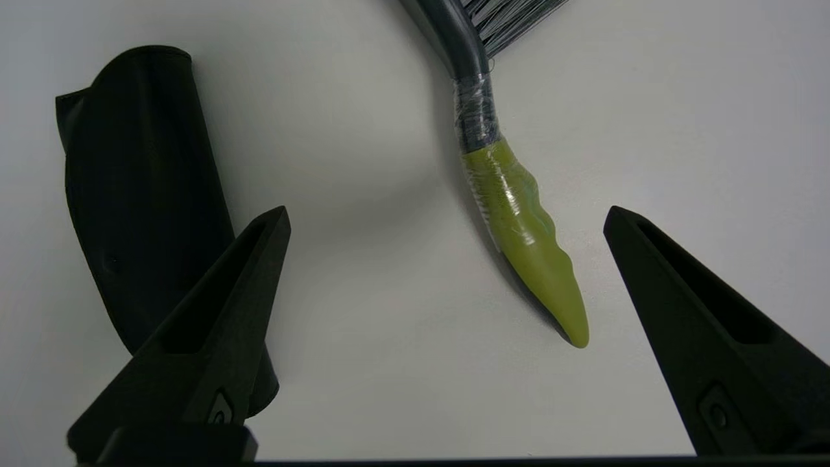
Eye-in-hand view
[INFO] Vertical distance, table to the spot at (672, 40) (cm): 0.0
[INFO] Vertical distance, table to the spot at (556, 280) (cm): 2.4
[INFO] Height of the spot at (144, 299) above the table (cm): 3.5
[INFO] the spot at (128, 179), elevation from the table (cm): 3.8
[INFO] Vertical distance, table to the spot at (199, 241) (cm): 3.2
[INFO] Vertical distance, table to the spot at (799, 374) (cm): 14.9
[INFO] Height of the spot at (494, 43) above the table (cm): 2.6
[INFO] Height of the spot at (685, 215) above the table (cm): 0.0
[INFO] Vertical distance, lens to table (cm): 21.3
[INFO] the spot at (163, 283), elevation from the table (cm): 3.7
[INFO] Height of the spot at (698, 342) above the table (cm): 13.5
